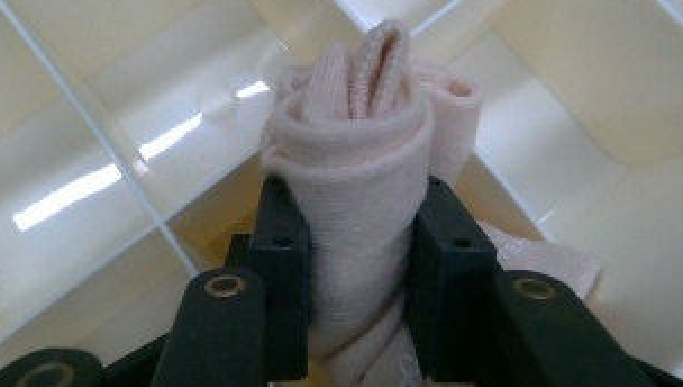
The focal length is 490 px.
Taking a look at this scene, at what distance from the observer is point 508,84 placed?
0.511 ft

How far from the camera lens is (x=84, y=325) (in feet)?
0.394

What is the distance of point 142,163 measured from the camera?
5.41 inches

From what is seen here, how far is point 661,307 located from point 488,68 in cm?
8.4

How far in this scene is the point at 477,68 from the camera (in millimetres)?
155

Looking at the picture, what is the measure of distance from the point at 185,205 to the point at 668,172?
0.418ft

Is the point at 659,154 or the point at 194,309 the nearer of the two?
the point at 194,309

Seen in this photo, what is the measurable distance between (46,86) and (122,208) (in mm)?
40

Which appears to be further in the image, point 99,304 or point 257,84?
point 257,84

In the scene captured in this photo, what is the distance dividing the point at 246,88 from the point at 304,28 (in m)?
0.029

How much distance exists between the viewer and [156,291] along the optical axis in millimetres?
133

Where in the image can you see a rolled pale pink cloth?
[365, 192]

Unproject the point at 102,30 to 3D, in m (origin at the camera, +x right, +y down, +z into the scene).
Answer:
(-0.066, -0.045, 0.128)

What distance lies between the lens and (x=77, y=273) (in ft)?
0.426

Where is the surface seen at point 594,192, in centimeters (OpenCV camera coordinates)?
(7.6, 0.0, 15.3)

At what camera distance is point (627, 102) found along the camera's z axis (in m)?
0.136

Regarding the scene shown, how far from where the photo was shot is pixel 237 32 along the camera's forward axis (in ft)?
0.486
